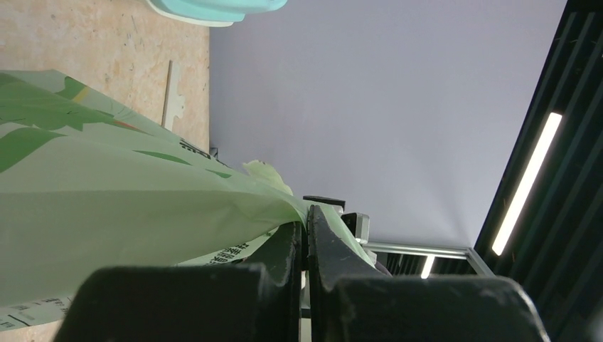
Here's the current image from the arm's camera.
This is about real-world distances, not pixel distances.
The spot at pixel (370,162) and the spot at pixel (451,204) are 326 mm apart.
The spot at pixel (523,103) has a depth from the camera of 901 mm.
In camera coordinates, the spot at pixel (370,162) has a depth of 970 mm.
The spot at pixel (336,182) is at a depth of 997 mm.
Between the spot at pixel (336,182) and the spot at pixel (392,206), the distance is 208 mm.
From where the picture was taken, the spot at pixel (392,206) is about 1030 mm away.
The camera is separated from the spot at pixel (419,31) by 826 mm.
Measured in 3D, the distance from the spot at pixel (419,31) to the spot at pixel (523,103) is 388 mm.
